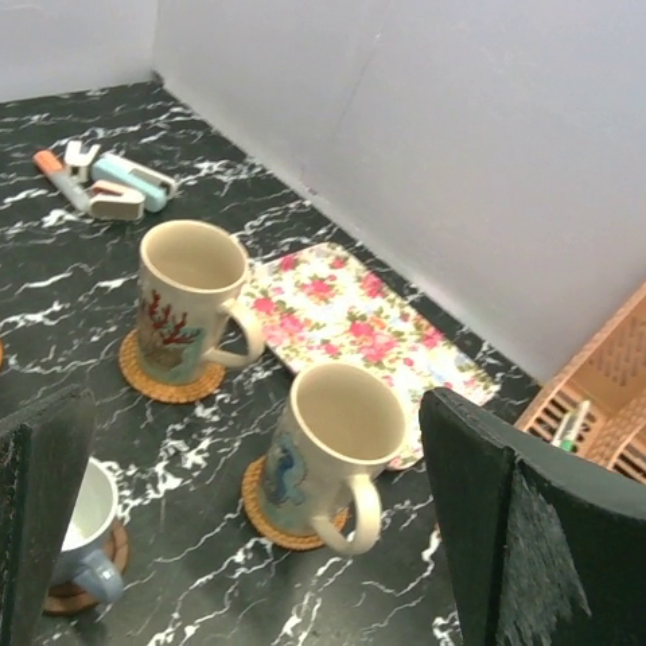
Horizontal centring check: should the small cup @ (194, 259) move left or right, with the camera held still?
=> right
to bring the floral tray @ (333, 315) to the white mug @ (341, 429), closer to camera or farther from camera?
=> closer
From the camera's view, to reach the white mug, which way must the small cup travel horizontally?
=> right
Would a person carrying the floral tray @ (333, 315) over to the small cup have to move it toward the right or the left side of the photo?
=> left
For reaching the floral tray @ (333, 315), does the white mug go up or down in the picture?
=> up
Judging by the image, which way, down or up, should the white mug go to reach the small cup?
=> up
